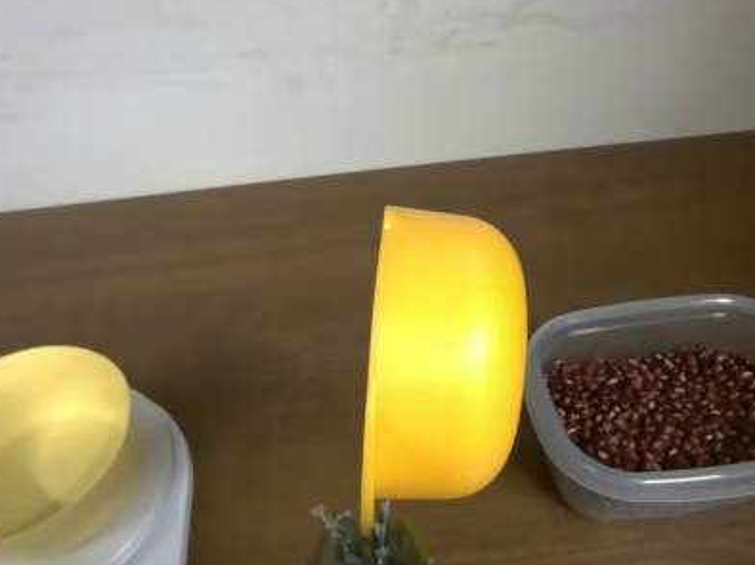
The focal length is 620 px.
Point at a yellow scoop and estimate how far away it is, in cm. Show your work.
Position in the image: (446, 367)
Opposite edges: (436, 497), (458, 217)
Size in pixels = √((458 - 436)² + (497 - 217)²) = 281 px
True size ≈ 4.6 cm
Depth = focal length · true size / size in pixels = 620 · 4.6 / 281 = 10.1 cm
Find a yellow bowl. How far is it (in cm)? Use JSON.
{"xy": [21, 439], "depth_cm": 36.1}
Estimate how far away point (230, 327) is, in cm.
47.9
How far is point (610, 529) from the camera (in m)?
0.348
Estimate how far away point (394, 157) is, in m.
0.615
